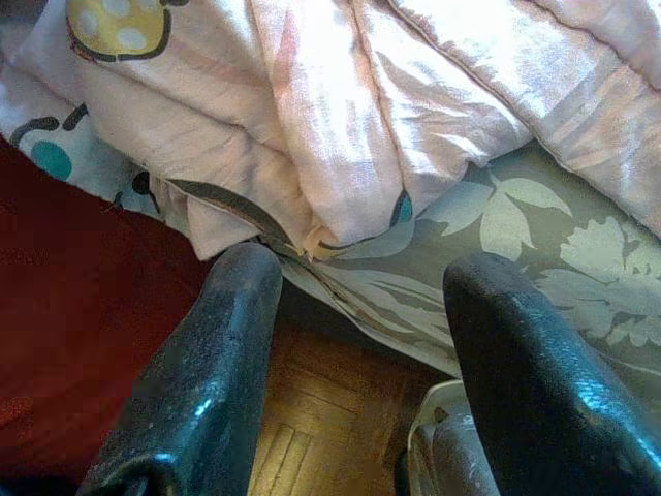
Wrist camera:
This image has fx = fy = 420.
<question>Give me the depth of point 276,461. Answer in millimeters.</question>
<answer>About 547mm</answer>
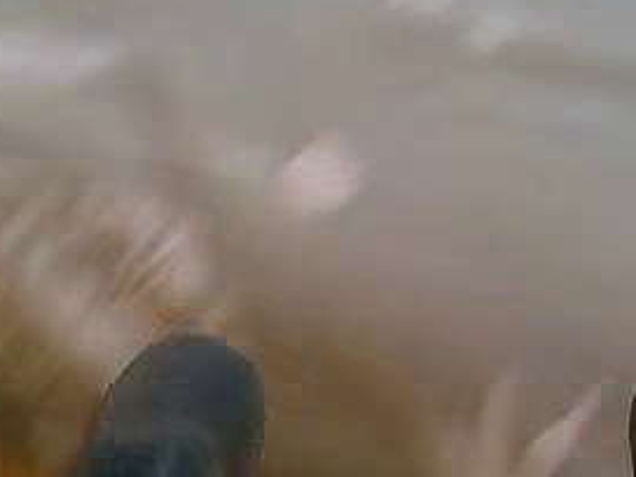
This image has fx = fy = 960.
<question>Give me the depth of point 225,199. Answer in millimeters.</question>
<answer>About 263mm</answer>
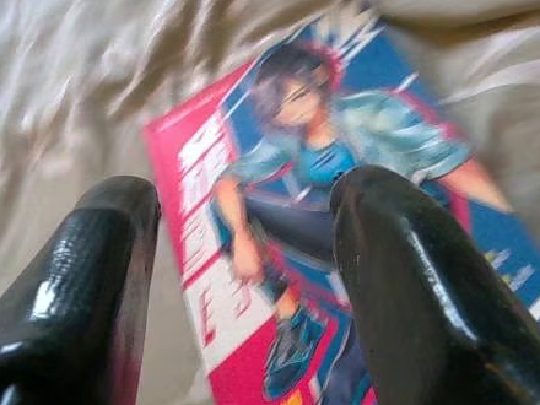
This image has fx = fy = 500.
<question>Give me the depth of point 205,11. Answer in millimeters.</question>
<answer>About 300mm</answer>
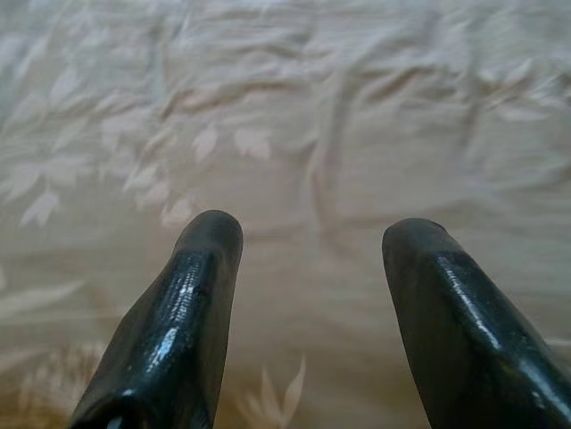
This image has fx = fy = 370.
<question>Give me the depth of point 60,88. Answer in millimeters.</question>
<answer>About 324mm</answer>
